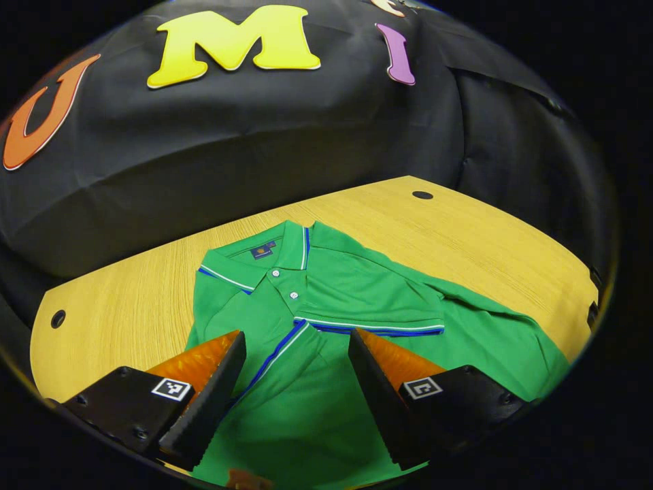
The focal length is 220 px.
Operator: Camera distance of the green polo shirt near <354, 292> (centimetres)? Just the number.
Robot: 22.6
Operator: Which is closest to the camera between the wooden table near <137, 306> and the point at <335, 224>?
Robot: wooden table near <137, 306>
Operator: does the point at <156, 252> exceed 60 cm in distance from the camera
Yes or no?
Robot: No.
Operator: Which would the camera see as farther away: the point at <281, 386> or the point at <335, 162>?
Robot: point at <335, 162>
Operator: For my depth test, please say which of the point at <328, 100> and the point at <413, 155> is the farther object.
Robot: point at <413, 155>
